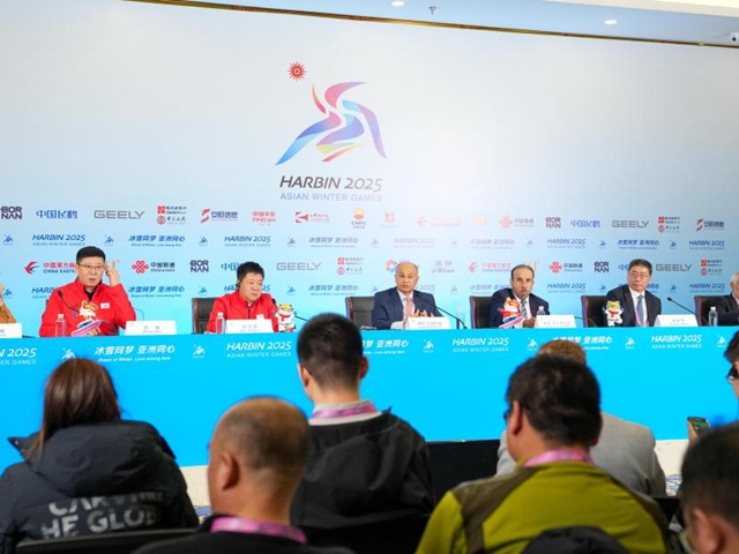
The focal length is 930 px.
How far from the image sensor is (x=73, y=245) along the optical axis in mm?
6736

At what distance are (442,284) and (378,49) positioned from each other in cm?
197

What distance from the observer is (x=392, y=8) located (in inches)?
286

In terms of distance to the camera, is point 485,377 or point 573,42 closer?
point 485,377

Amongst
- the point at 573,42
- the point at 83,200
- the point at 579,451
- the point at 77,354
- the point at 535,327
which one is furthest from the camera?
the point at 573,42

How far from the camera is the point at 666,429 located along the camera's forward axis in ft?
16.7

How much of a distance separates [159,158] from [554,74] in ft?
11.2

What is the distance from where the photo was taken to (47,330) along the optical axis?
5.21 meters

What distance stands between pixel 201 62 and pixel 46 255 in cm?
185

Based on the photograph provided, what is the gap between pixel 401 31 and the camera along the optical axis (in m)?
7.56

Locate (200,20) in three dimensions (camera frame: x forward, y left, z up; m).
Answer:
(7.06, 1.28, 1.95)

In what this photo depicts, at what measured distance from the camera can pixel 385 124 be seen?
750 centimetres

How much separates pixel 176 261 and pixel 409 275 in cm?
190

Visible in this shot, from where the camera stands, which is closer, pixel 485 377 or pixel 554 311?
pixel 485 377

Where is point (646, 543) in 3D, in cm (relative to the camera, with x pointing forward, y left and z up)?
(154, -46, -44)

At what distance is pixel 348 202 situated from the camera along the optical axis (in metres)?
7.41

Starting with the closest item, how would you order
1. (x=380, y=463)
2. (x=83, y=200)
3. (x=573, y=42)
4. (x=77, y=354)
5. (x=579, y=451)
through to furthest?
(x=579, y=451) < (x=380, y=463) < (x=77, y=354) < (x=83, y=200) < (x=573, y=42)

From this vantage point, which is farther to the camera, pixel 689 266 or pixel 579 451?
pixel 689 266

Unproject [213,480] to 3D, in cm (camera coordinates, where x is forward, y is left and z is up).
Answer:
(131, 22, -29)

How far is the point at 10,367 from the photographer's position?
4.24 metres

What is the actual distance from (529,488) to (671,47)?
7.50 m

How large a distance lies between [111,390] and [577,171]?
6.60 m

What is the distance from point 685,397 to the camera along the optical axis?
16.8 ft
